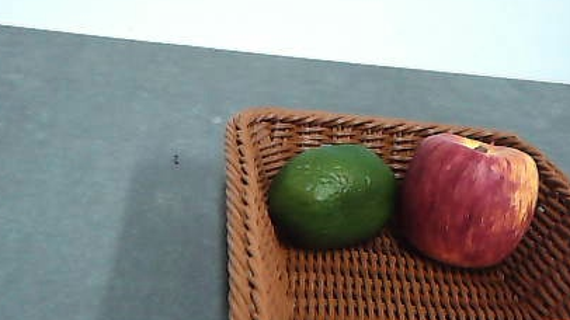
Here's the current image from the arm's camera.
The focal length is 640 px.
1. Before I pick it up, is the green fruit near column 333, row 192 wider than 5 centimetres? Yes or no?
Yes
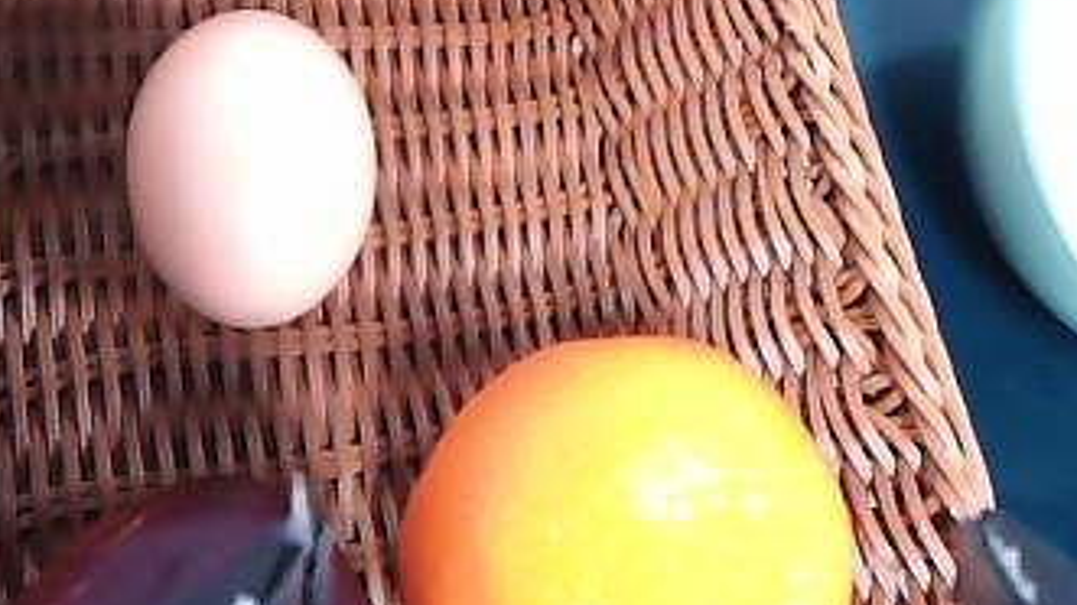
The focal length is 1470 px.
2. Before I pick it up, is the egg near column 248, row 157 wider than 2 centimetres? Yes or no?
Yes
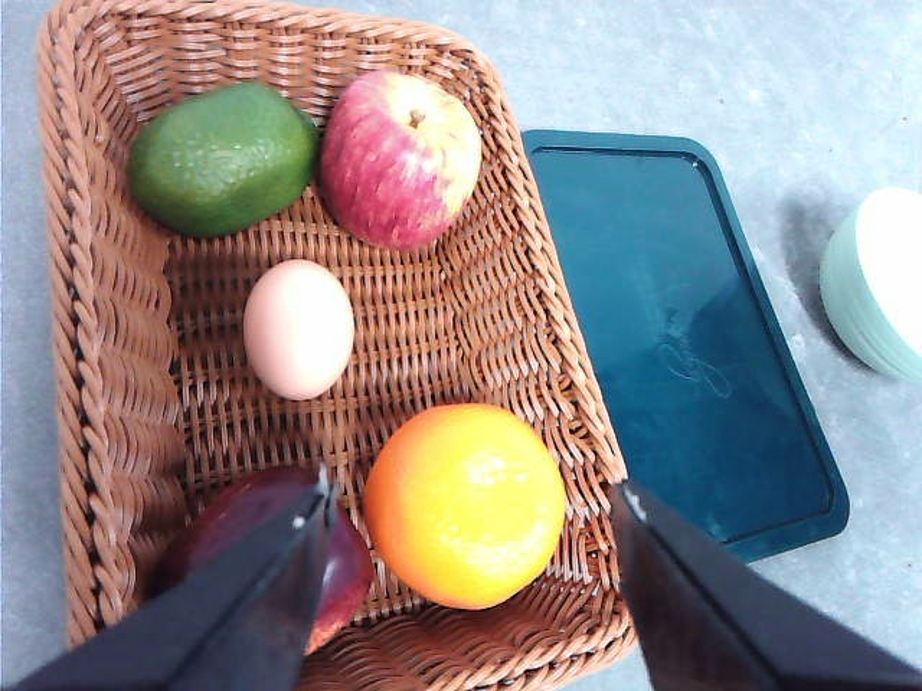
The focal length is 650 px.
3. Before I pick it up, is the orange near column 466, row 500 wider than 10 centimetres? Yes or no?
No
